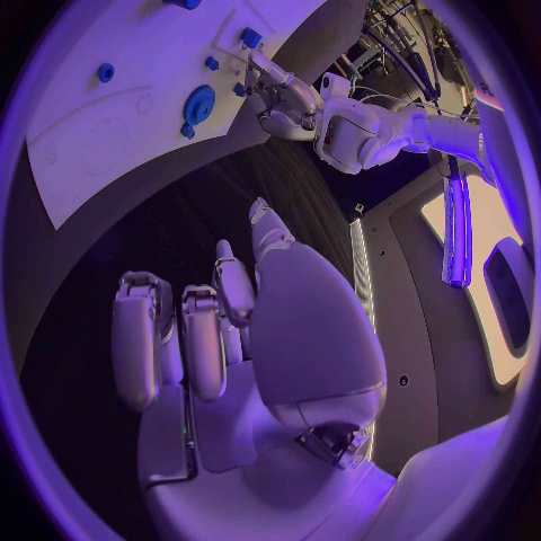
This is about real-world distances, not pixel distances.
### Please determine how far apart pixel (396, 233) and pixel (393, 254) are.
0.345 m

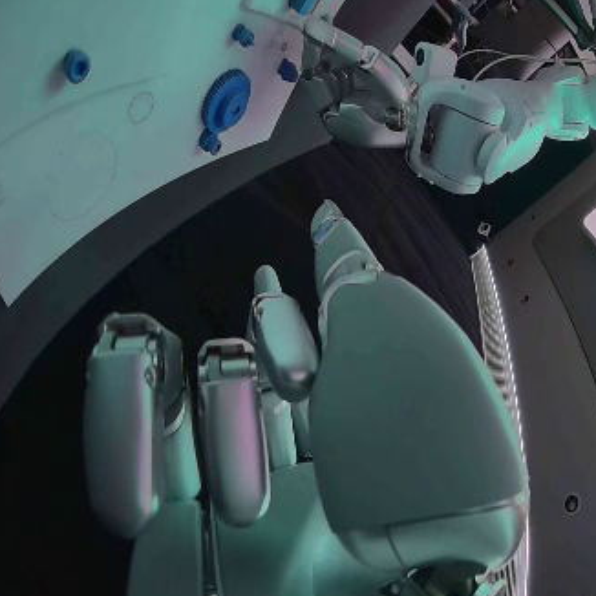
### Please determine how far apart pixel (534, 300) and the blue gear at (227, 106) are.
2.307 m

